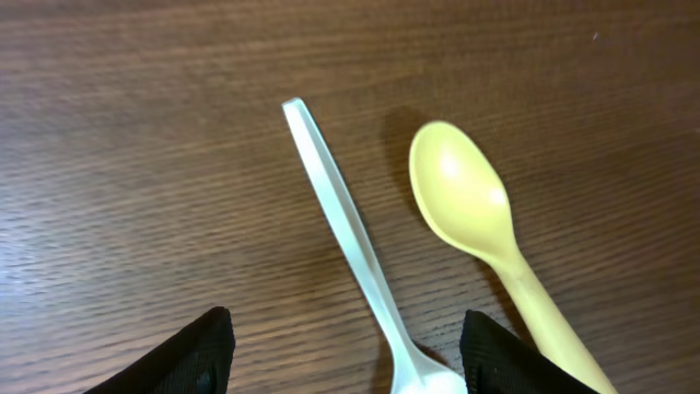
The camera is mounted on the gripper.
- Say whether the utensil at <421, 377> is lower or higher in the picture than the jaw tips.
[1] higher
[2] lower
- 2
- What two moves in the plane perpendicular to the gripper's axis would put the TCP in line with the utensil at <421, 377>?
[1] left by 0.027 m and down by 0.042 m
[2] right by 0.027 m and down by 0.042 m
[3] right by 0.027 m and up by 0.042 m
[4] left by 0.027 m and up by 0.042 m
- 2
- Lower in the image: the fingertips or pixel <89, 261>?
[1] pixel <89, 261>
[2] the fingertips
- 2
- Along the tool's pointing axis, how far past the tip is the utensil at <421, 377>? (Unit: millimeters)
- 18 mm.
